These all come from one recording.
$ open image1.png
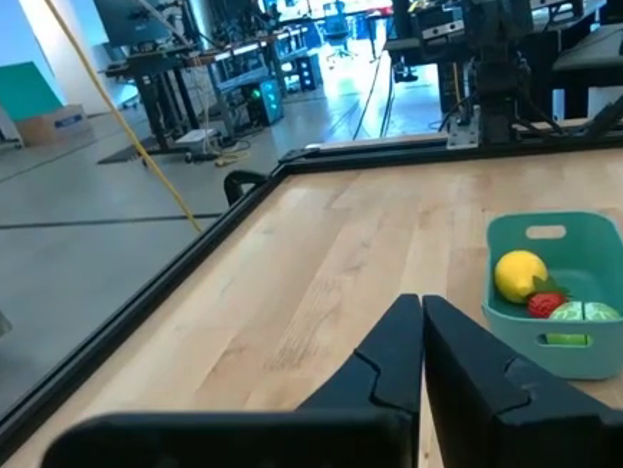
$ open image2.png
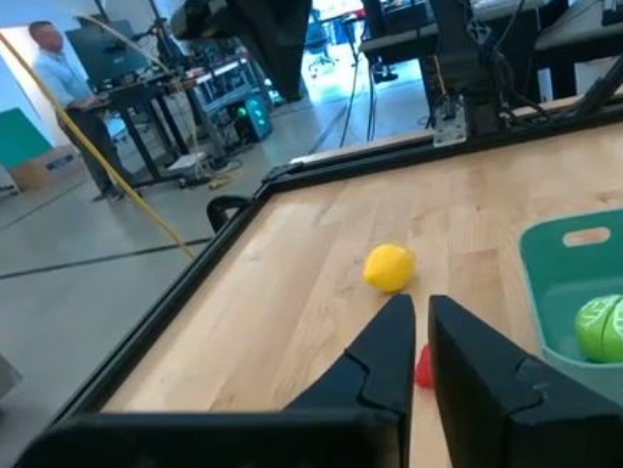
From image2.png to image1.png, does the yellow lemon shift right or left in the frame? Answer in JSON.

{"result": "right"}

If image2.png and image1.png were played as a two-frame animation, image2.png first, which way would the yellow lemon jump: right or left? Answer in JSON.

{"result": "right"}

